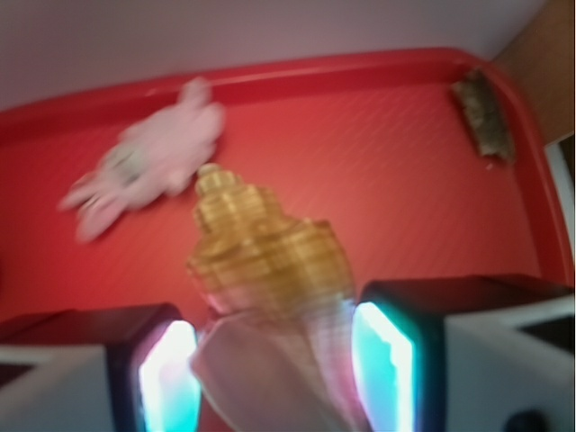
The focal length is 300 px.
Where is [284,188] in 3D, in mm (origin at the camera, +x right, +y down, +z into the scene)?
(7, -20, 193)

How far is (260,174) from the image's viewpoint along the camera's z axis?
193 millimetres

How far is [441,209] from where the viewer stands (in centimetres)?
19.6

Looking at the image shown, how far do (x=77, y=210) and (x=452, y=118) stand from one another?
263 millimetres

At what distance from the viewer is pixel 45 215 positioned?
0.183 m

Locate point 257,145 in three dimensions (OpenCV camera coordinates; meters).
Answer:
(-0.010, -0.050, 0.198)

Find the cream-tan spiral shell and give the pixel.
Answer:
[266,270]

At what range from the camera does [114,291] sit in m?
0.179

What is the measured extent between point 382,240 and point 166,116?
156 millimetres

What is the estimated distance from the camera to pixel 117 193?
0.570ft

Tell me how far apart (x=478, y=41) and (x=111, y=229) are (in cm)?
27.0

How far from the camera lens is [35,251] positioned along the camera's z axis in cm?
17.9

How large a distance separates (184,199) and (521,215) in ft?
0.739

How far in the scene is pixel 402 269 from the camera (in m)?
0.186

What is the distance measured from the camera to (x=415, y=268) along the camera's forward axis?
7.34 inches
